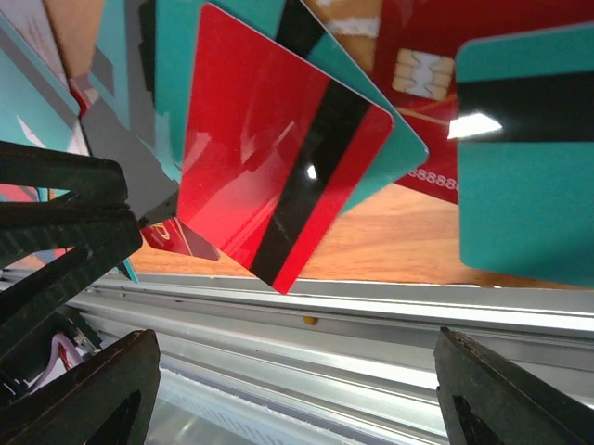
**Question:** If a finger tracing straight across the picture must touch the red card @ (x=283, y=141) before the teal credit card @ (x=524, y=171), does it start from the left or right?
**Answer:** left

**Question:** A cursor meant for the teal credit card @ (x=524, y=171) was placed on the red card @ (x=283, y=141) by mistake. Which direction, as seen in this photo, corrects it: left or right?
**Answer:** right

